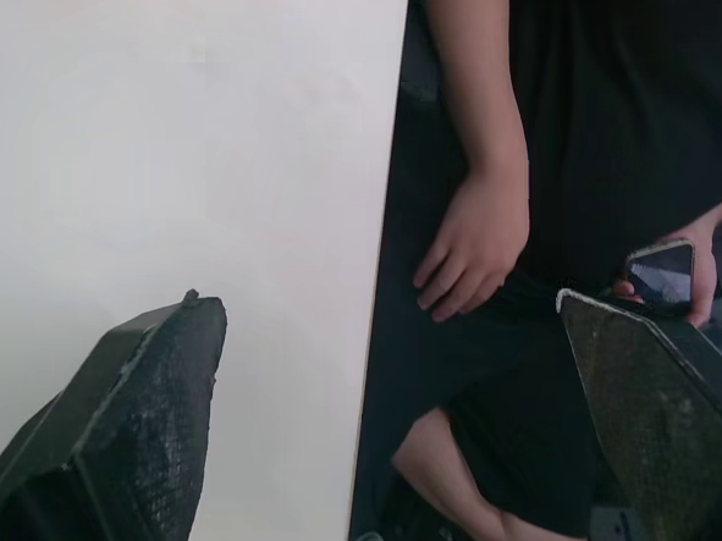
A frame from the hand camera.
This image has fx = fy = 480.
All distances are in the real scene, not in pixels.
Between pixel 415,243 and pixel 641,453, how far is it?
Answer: 385 mm
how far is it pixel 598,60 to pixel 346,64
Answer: 343 mm
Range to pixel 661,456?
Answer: 68 mm
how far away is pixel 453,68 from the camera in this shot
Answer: 419 mm
